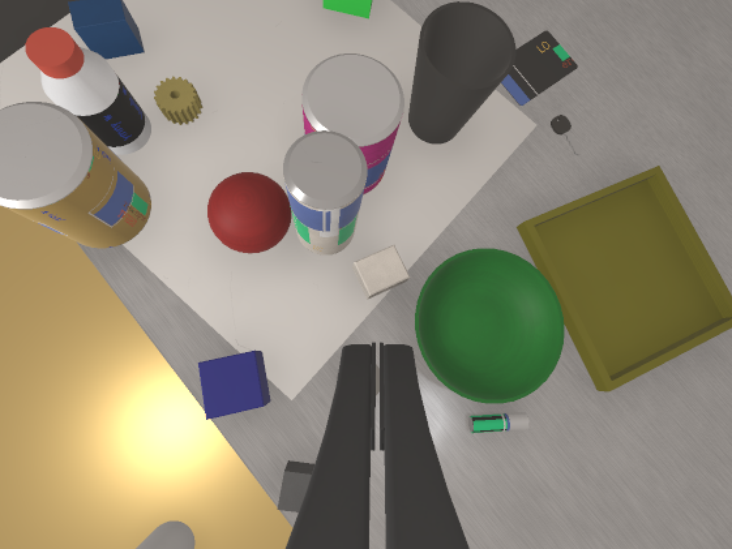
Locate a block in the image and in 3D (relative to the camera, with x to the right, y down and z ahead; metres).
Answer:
(234, 384), at (-0.098, 0.082, 0.338)

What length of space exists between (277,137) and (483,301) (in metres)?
0.246

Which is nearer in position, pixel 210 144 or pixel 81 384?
pixel 210 144

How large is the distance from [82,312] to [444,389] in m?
0.880

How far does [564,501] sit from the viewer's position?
38.4cm

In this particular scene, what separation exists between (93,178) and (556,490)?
0.436m

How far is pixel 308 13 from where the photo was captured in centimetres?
45.0

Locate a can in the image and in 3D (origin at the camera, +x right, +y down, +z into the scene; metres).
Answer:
(355, 106), at (-0.007, -0.119, 0.314)

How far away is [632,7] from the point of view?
49.0 centimetres

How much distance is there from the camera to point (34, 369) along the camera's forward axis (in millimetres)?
939

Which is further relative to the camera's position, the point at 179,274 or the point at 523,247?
the point at 523,247

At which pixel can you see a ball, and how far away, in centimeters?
(249,213), 34.0 centimeters

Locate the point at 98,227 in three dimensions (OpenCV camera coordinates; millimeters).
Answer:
(-200, -35, 342)

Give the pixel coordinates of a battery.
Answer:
[499,423]

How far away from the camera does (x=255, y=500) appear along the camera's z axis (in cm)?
92.8

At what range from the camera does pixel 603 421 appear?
400mm

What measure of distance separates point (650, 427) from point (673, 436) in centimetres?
2.4

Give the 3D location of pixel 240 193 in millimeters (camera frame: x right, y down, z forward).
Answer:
(-94, -61, 340)

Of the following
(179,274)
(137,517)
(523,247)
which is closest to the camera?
(179,274)

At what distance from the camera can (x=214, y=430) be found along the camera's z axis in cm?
94.6

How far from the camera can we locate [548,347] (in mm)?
379

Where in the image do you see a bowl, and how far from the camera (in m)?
[489,326], 0.403 m
